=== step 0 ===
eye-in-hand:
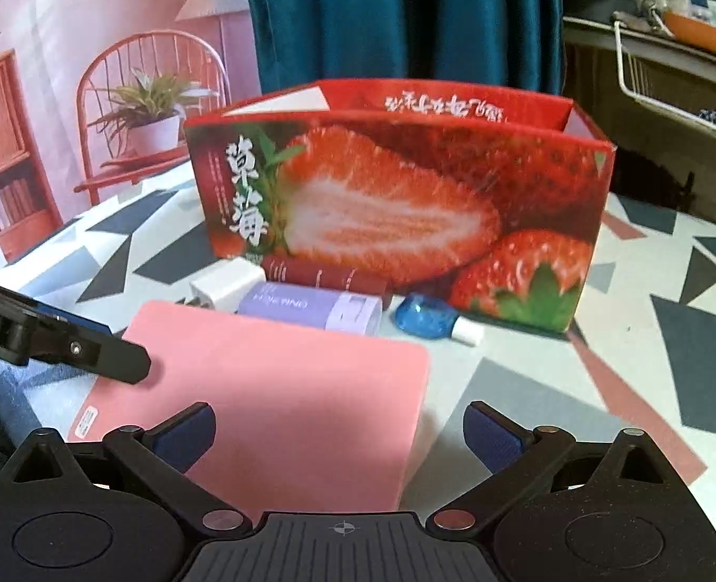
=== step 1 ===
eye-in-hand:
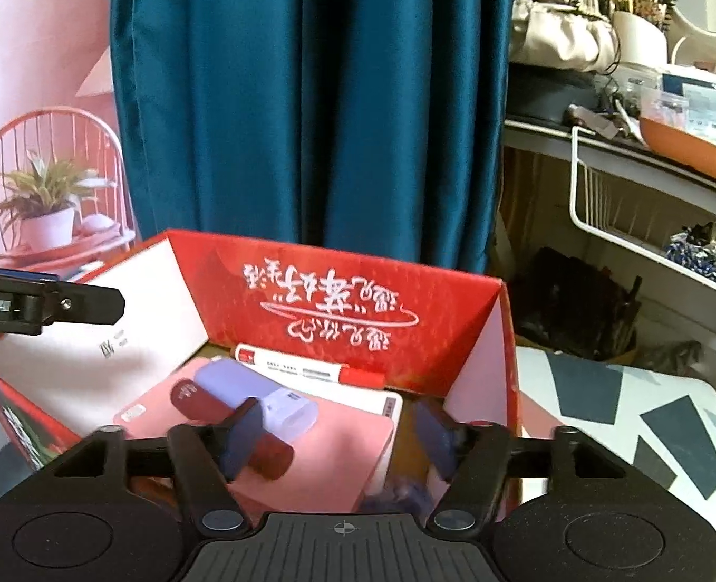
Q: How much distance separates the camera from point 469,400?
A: about 23.7 cm
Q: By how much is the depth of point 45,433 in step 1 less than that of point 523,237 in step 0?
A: 8.9 cm
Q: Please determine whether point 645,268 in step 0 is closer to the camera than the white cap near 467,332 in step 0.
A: no
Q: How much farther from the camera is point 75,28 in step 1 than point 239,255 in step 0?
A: 22.7 cm
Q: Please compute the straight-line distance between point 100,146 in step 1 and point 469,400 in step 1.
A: about 91.5 cm
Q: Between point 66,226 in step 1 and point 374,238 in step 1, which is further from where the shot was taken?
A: point 66,226 in step 1
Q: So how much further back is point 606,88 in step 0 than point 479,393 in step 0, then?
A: about 53.3 cm
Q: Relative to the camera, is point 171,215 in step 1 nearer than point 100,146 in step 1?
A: yes
